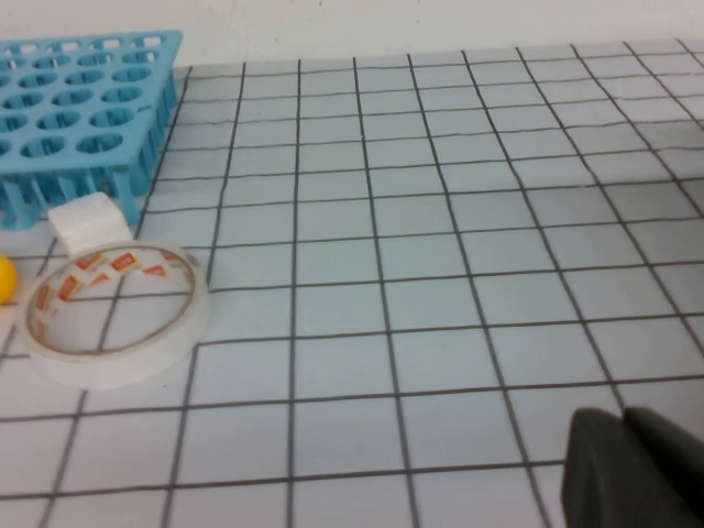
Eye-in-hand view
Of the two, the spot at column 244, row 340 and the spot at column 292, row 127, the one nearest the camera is the spot at column 244, row 340.
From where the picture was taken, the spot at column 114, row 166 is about 380 millimeters away.
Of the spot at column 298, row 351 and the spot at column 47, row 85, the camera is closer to the spot at column 298, row 351.
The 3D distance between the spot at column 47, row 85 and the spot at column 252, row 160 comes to 141 millimeters.
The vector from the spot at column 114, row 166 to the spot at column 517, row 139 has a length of 273 millimeters.
